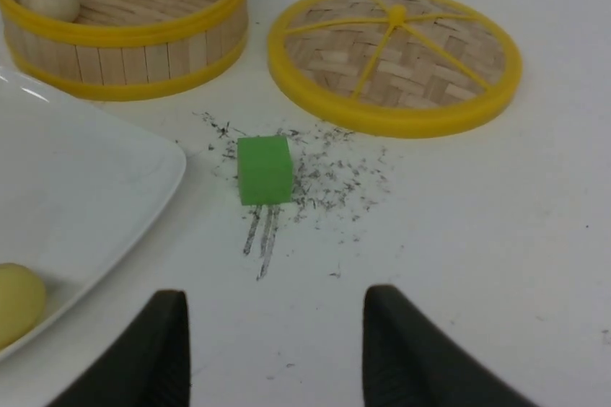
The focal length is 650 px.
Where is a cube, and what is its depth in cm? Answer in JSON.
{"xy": [265, 159], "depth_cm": 44.2}
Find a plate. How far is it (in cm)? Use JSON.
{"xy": [1, 174], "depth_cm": 46.7}
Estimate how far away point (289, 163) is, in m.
0.439
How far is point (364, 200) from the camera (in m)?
0.463
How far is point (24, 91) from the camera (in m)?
0.530
